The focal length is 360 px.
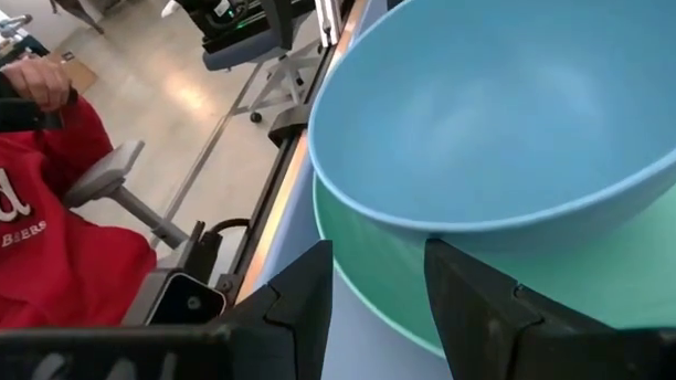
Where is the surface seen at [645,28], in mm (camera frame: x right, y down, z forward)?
(124, -65, 141)

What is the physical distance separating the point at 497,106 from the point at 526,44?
1.31 inches

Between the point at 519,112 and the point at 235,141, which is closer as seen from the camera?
the point at 519,112

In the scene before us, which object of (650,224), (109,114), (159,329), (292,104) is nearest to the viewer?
(159,329)

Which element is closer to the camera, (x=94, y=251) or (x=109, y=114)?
(x=94, y=251)

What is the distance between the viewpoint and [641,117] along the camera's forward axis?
143 mm

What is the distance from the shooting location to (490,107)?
193 mm

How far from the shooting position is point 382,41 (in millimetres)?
190

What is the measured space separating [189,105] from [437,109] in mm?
2993

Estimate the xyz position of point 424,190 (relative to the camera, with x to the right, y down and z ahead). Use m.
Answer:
(0.045, 0.000, 0.182)

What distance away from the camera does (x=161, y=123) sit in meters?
2.909

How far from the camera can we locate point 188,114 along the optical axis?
2751 millimetres

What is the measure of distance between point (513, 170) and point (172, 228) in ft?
2.686

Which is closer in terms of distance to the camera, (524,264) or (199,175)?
(524,264)

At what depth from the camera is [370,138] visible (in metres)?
0.190

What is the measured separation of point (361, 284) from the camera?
155mm

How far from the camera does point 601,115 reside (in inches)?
6.26

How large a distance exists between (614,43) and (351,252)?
15.0 centimetres

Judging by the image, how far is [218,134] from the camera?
7.484 ft

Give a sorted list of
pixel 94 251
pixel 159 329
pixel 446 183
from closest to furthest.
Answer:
pixel 159 329
pixel 446 183
pixel 94 251

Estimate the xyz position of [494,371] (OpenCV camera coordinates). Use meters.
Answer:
(0.029, 0.034, 0.065)

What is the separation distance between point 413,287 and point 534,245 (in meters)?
0.067

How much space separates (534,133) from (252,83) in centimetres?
252.7
